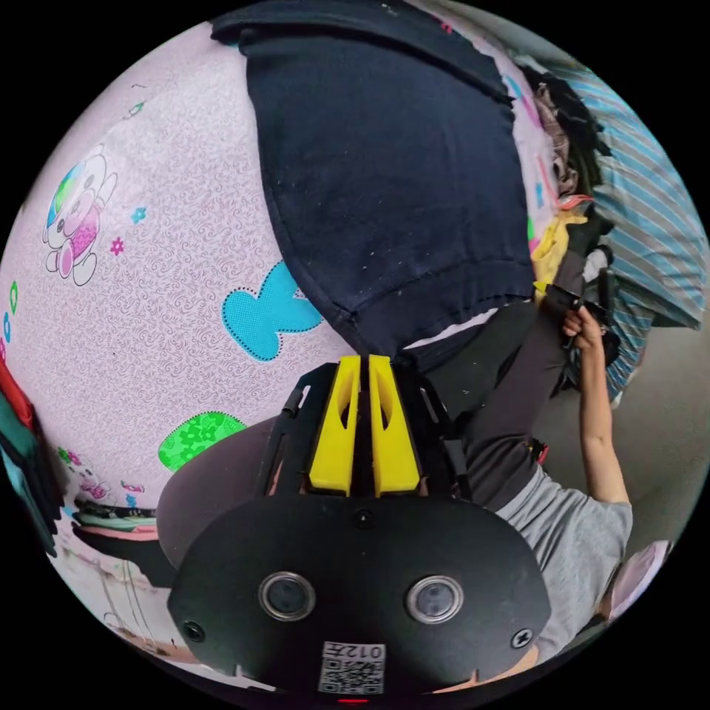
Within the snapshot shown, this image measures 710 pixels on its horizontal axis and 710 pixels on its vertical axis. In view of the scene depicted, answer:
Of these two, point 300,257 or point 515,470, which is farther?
point 515,470

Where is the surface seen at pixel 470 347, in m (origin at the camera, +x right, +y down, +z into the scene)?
(0.217, -0.025, 0.370)

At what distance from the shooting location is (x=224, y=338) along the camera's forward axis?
23.1 cm

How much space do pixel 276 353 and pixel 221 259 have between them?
0.140 meters

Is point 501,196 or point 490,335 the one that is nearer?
point 501,196

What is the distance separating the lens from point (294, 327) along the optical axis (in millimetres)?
267

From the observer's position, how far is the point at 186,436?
0.254 metres

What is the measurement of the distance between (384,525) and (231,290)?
0.261m

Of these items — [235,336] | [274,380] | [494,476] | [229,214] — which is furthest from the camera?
[494,476]

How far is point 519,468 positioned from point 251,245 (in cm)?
61.0

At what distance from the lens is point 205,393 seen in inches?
9.70

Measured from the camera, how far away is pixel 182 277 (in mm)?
177

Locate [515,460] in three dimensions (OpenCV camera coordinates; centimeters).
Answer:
(34.6, 22.1, 35.1)

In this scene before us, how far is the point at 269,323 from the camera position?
25.0 centimetres

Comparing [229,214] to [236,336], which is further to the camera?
[236,336]

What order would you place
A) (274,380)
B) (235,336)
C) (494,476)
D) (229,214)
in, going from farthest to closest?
(494,476), (274,380), (235,336), (229,214)

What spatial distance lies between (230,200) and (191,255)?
75 millimetres

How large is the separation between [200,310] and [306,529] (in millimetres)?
259

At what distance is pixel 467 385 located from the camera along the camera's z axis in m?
0.360

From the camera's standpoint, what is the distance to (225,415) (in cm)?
27.3

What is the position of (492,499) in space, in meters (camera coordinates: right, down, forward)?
(0.270, 0.281, 0.312)

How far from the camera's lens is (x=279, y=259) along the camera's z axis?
22.1 cm

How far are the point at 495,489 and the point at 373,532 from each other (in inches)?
17.77
